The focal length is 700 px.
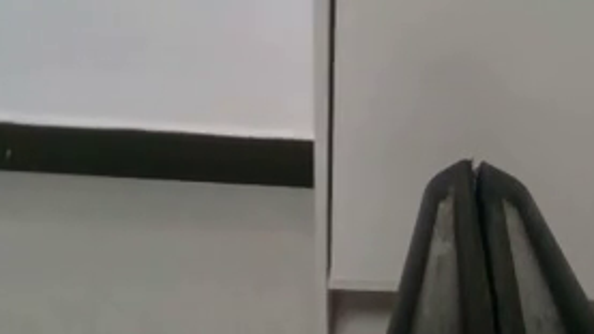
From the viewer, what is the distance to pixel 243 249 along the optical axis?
0.788 m

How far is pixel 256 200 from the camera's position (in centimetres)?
83.8

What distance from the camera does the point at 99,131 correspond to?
2.725 ft

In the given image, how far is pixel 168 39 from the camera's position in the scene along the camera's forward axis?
749mm

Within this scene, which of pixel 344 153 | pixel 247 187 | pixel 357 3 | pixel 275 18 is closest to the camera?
pixel 357 3

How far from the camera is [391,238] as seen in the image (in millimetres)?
517

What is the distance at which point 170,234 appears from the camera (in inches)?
31.67

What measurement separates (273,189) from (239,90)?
132mm

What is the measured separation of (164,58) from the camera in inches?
30.14

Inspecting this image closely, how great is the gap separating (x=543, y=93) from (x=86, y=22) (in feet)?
1.607

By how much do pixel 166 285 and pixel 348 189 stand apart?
33.7 centimetres

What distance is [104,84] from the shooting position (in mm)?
796

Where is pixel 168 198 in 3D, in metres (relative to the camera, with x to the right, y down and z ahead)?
(-0.143, 0.037, 0.845)

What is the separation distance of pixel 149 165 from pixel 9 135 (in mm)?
150

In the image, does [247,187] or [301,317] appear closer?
[301,317]

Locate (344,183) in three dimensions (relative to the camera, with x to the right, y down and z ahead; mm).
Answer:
(33, 11, 481)

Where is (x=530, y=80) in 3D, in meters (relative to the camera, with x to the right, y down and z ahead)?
(0.142, -0.054, 0.418)

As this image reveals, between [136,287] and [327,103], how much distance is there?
0.405m

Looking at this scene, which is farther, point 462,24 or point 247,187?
point 247,187

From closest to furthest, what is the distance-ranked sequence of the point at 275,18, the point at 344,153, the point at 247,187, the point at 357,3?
the point at 357,3
the point at 344,153
the point at 275,18
the point at 247,187

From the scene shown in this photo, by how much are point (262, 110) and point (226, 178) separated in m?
0.105

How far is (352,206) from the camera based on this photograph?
496 millimetres
